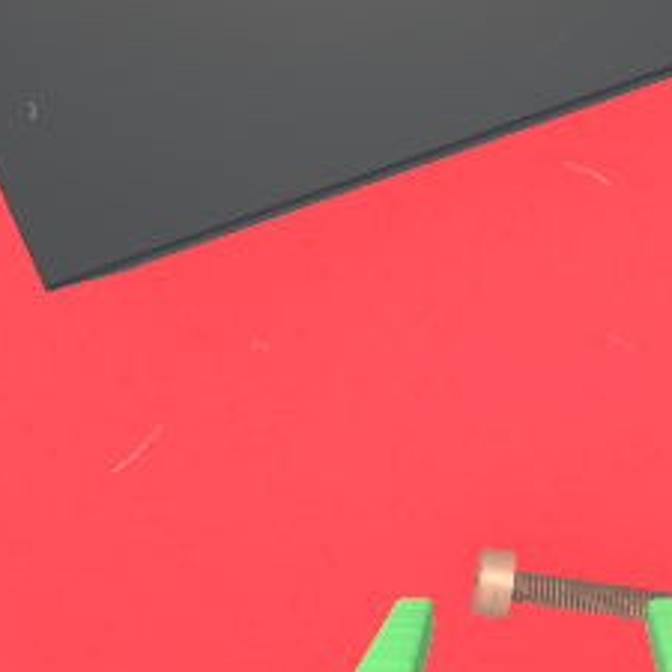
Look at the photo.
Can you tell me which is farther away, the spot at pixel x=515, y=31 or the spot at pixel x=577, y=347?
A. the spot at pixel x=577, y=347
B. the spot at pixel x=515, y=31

A. the spot at pixel x=577, y=347

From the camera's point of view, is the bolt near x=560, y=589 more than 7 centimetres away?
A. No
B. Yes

B. Yes

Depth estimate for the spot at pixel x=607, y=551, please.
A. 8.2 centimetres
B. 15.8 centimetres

B. 15.8 centimetres

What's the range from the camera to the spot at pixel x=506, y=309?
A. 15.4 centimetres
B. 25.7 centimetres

A. 15.4 centimetres

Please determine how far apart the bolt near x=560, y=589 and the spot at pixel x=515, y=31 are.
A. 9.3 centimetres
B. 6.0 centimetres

A. 9.3 centimetres

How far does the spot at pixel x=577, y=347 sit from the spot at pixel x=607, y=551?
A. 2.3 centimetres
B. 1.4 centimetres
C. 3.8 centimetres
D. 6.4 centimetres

C. 3.8 centimetres

